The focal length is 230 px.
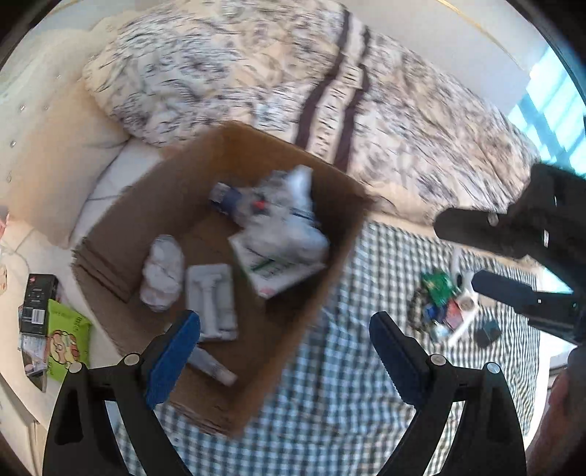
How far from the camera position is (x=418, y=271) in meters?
0.366

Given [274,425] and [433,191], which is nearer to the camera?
[274,425]

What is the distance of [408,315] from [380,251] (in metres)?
0.122

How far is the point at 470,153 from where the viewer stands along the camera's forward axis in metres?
0.437

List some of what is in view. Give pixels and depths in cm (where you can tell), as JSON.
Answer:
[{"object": "paper packet", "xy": [282, 256], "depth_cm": 22.7}, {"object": "grey moulded tray", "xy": [210, 300], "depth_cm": 27.4}, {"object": "patterned duvet", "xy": [256, 73]}, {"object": "checked cloth", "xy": [359, 366], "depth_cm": 27.3}, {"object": "small tube", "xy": [212, 364], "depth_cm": 23.6}, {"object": "crumpled paper ball", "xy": [163, 273], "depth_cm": 26.0}]

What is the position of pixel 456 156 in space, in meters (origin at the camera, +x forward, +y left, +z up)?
(0.403, -0.412, 0.228)

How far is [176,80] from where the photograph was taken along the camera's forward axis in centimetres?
30.8

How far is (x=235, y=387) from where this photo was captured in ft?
0.776

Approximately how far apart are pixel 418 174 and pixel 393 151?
0.061m

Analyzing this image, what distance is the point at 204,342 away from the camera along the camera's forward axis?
0.257 metres

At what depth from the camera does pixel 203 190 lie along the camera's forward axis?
0.300 metres

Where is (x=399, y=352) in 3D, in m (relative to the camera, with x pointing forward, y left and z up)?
(0.078, -0.046, -0.042)

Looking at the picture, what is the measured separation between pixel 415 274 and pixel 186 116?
1.748 feet

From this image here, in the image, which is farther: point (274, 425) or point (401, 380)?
point (274, 425)

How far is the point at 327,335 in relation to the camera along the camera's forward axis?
0.291m

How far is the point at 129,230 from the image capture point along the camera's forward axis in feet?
0.708

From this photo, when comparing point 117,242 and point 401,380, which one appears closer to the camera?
point 401,380

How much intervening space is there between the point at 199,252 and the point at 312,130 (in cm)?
26.3
